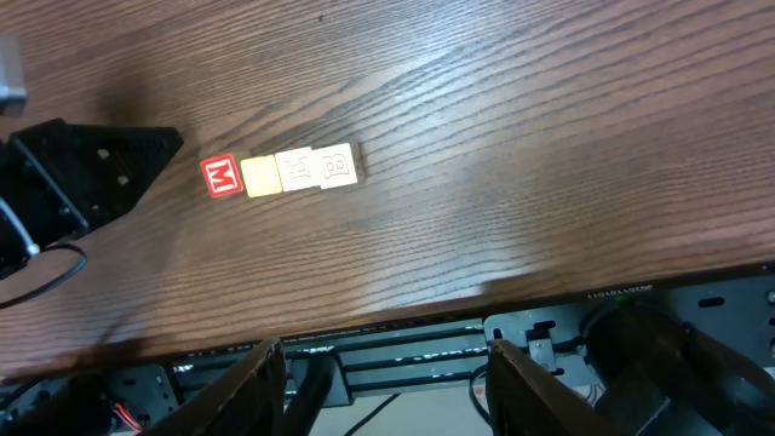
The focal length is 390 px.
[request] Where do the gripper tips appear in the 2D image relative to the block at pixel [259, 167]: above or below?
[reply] below
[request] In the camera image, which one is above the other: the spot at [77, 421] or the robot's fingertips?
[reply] the robot's fingertips
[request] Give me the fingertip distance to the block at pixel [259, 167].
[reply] ~24.4 cm
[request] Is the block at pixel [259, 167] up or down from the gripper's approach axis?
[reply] down
